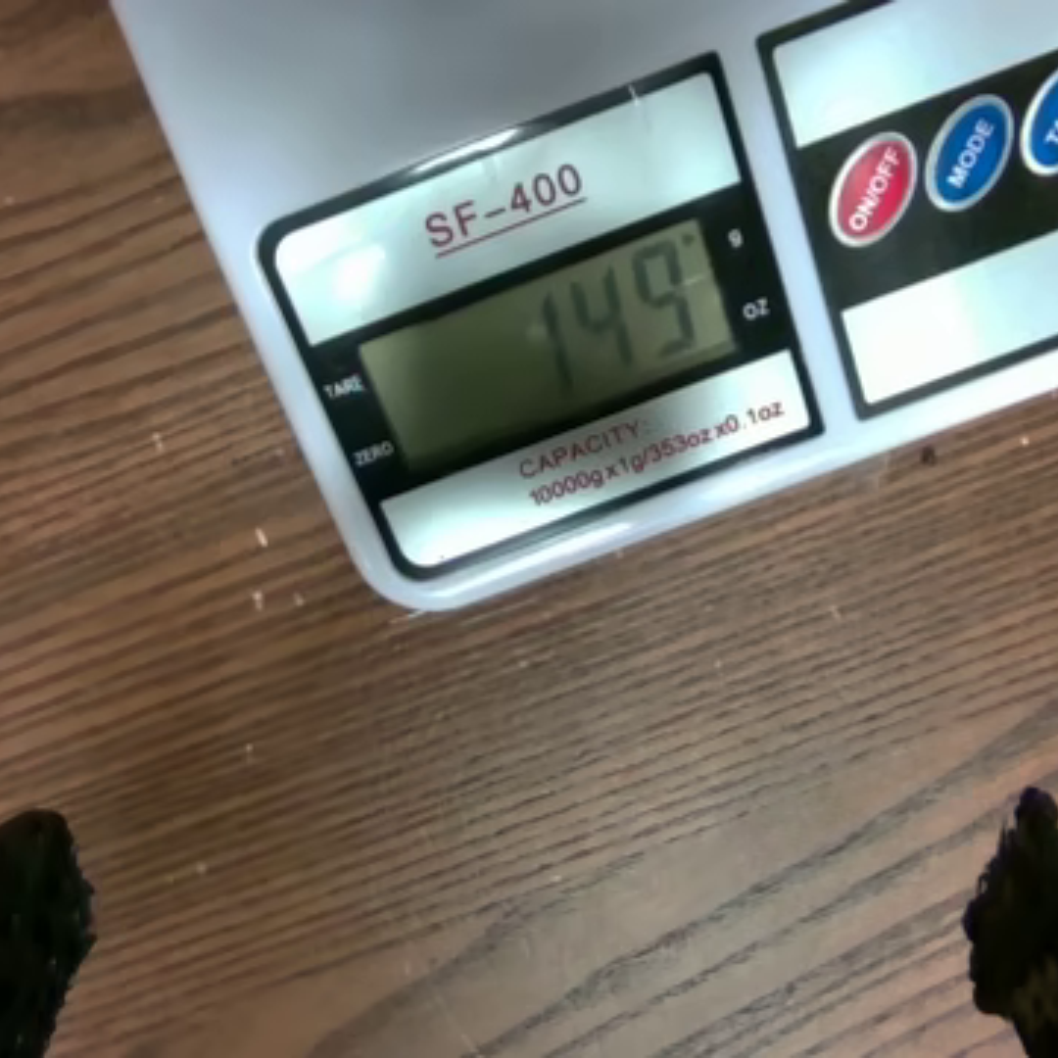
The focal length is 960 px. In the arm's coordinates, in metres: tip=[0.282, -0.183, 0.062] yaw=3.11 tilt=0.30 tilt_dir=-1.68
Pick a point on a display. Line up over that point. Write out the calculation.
Display: at (565, 324)
Going straight down, the gripper lands at: (540, 664)
Error right in the image: about 0.003 m
Error up in the image: about 0.056 m
Image right, in the arm's axes = (cos(yaw), sin(yaw)) = (cos(3.11), sin(3.11)) = (-1.000, 0.032)
Image up, in the arm's axes = (-sin(yaw), cos(yaw)) = (-0.032, -1.000)
Move = error right * image right + error up * image up = 0.003 * (-1.000, 0.032) + 0.056 * (-0.032, -1.000) = (-0.005, -0.056) m
New position = tip + move = (0.282, -0.183) + (-0.005, -0.056) = (0.277, -0.239) m
Distance to move = sqrt((-0.005)^2 + (-0.056)^2) = 0.056 m
Lined up before moving (within 0.02 m)? 0.056 >= 0.02, so no
